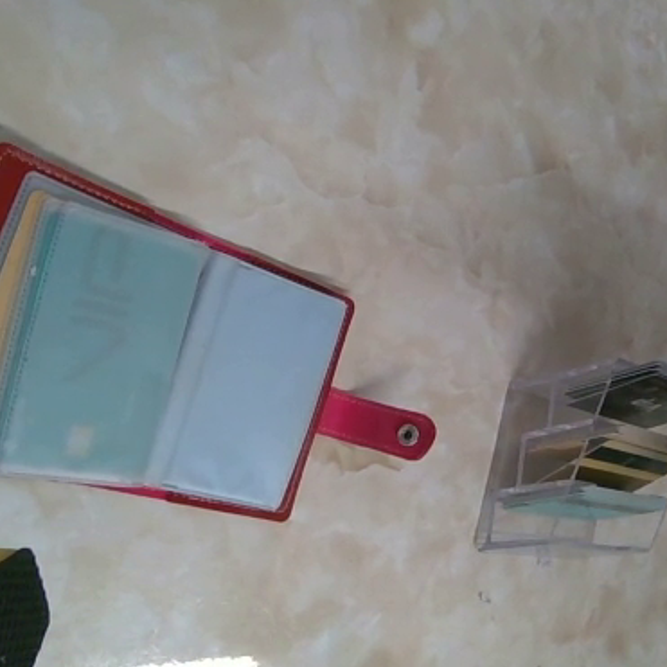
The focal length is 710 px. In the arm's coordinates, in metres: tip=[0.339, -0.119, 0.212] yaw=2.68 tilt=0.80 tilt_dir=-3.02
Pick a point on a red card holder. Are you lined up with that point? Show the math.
Red card holder: pixel (385, 428)
Going straight down, the gripper lands at: (26, 412)
Gap right in the picture ≈ 0.149 m
Gap up in the picture ≈ -0.022 m
Picture right, in the arm's axes = (cos(yaw), sin(yaw)) = (cos(2.68), sin(2.68)) = (-0.895, 0.445)
Picture up, in the arm's axes = (-sin(yaw), cos(yaw)) = (-0.445, -0.895)
Move = gap right × picture right + gap up × picture up = 0.149 × (-0.895, 0.445) + (-0.022) × (-0.445, -0.895) = (-0.124, 0.086) m
Target = tip + move = (0.339, -0.119) + (-0.124, 0.086) = (0.215, -0.033) m
Length of the move = √((-0.124)² + 0.086²) = 0.151 m
Lined up (within 0.02 m)? 0.151 ≥ 0.02, so no
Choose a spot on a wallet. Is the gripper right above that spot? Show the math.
Wallet: pixel (101, 344)
Going straight down, the gripper lands at: (26, 412)
Gap right in the picture ≈ 0.025 m
Gap up in the picture ≈ 0.021 m
Picture right, in the arm's axes = (cos(yaw), sin(yaw)) = (cos(2.68), sin(2.68)) = (-0.895, 0.445)
Picture up, in the arm's axes = (-sin(yaw), cos(yaw)) = (-0.445, -0.895)
Move = gap right × picture right + gap up × picture up = 0.025 × (-0.895, 0.445) + 0.021 × (-0.445, -0.895) = (-0.032, -0.008) m
Target = tip + move = (0.339, -0.119) + (-0.032, -0.008) = (0.307, -0.127) m
Length of the move = √((-0.032)² + (-0.008)²) = 0.033 m
Lined up (within 0.02 m)? 0.033 ≥ 0.02, so no
